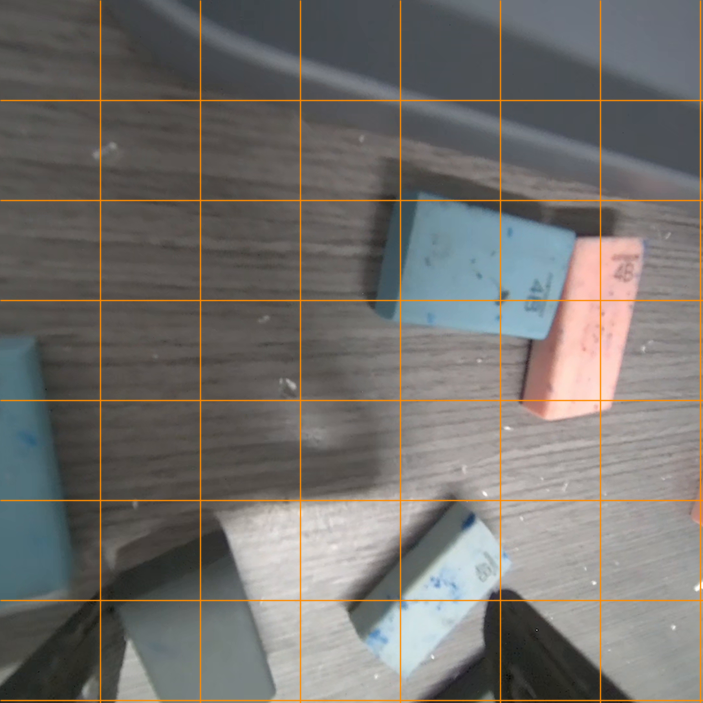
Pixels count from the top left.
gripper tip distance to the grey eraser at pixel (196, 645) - 2.3cm
